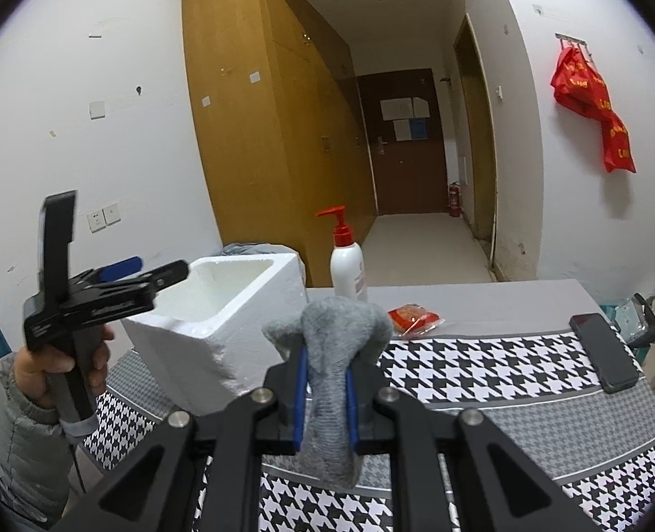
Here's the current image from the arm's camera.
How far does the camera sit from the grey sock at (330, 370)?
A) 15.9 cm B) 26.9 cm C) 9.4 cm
C
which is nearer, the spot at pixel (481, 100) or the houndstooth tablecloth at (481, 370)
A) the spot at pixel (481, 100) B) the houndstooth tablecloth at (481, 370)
B
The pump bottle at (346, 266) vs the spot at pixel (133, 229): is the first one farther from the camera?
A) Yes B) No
B
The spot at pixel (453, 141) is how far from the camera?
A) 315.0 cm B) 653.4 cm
A
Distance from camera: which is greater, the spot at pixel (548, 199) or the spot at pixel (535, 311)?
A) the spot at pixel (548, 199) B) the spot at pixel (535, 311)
A
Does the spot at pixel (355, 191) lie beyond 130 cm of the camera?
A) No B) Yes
B
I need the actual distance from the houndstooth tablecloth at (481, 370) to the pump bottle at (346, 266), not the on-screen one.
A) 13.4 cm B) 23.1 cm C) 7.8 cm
B
